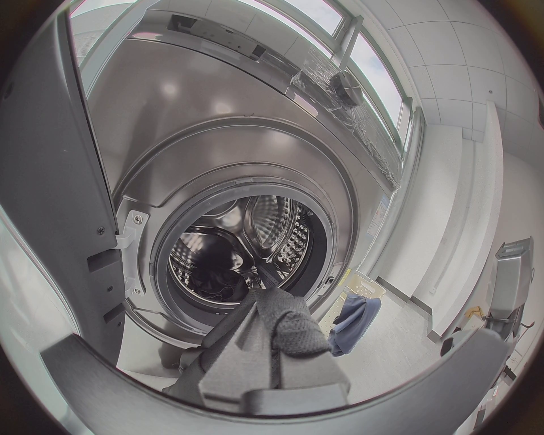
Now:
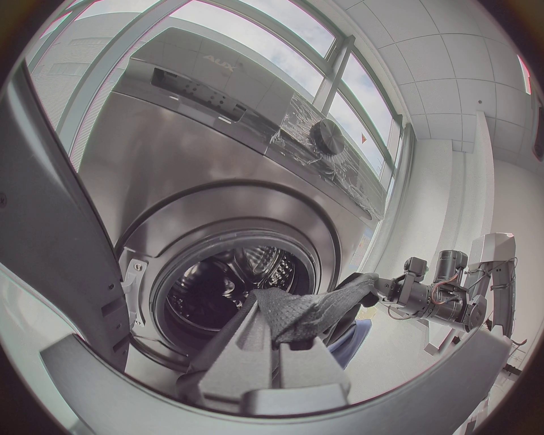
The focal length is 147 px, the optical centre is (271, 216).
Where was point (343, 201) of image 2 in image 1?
[362, 159]
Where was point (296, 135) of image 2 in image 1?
[317, 80]
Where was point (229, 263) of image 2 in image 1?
[238, 236]
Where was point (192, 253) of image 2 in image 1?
[201, 200]
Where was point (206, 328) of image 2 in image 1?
[214, 301]
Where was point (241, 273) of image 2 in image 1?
[249, 247]
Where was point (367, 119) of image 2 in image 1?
[377, 98]
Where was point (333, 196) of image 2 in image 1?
[353, 151]
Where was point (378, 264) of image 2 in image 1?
[385, 248]
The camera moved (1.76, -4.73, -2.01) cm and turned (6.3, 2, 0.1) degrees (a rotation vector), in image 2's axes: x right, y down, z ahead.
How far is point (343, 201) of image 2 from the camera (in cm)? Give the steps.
Match in image 1: (362, 159)
Lens distortion: too large to triangulate
Estimated depth ≈ 26.0 cm
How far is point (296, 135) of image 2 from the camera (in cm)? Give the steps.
Match in image 1: (317, 80)
Lens distortion: too large to triangulate
Estimated depth ≈ 17.9 cm
